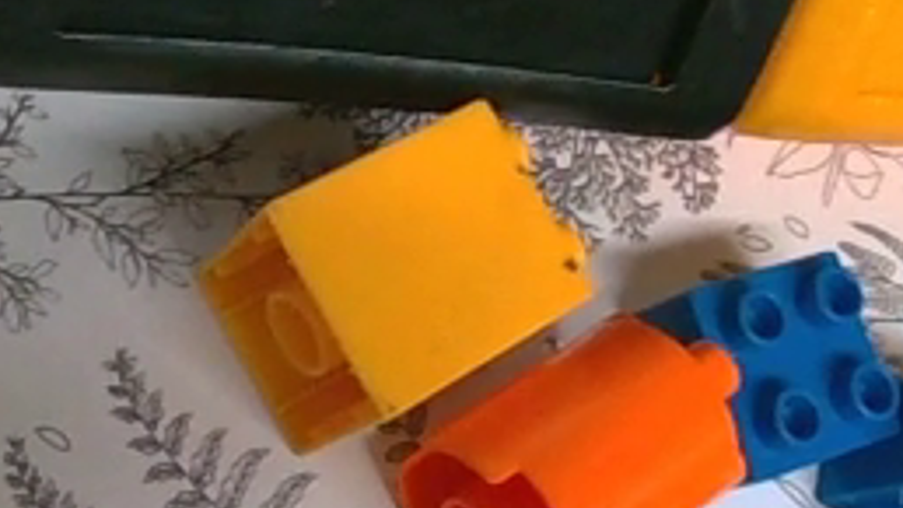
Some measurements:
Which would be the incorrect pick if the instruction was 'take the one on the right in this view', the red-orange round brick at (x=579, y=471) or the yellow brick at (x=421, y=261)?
The yellow brick.

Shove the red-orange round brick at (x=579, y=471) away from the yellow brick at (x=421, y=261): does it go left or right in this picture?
Right.

